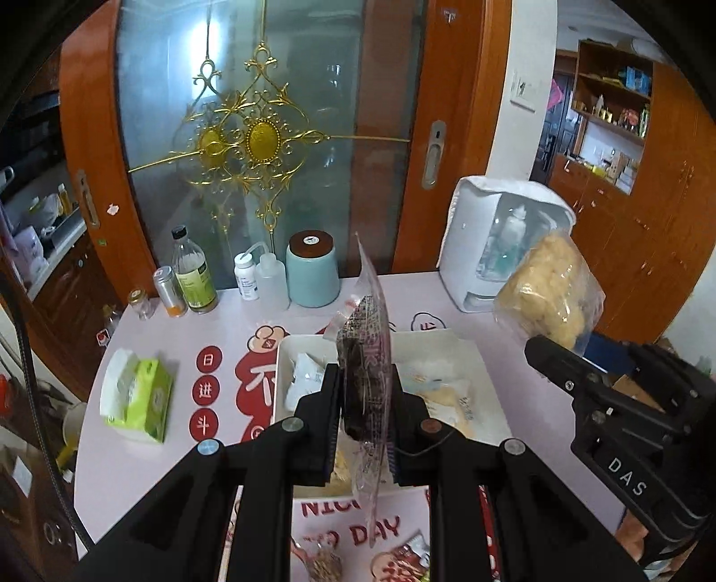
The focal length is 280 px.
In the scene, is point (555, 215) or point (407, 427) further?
point (555, 215)

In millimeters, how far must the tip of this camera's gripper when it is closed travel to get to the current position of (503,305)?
86

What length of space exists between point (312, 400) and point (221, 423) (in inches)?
15.29

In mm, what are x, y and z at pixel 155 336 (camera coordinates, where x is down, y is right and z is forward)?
(73, -439, 484)

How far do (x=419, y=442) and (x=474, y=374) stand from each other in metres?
0.39

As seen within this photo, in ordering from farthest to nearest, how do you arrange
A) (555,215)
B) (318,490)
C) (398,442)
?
(555,215) → (318,490) → (398,442)

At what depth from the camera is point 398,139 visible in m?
0.49

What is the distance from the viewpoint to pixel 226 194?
498 mm

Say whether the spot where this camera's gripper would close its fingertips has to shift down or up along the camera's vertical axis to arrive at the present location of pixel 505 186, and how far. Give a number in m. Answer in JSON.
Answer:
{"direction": "up", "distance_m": 0.249}

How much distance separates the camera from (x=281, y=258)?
62.1cm

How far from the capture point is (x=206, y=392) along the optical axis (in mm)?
414

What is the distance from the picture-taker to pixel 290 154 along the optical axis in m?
0.47

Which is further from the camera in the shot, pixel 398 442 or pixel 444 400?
pixel 444 400

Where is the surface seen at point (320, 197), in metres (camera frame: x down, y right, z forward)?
(-0.227, -0.076, 0.556)

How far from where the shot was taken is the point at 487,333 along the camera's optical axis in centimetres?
55.7

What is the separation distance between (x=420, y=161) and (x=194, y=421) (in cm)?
65.8

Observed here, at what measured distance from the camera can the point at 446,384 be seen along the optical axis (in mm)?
427

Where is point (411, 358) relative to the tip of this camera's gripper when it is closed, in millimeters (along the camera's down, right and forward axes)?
(64, 99, 350)

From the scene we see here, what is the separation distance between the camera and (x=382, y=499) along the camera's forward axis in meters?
0.32

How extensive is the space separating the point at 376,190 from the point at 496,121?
1.066ft

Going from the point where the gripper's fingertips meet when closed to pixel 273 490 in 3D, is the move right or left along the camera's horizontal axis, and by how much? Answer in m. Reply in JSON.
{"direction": "left", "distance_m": 0.018}

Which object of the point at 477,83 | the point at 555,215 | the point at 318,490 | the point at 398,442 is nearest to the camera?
the point at 398,442

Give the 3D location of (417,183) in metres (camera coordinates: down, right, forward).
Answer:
(-0.264, 0.135, 0.555)

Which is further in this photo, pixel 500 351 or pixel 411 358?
pixel 500 351

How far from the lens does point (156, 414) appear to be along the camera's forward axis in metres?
0.33

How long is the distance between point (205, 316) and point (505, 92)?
82.6 cm

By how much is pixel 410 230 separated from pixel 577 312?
546 mm
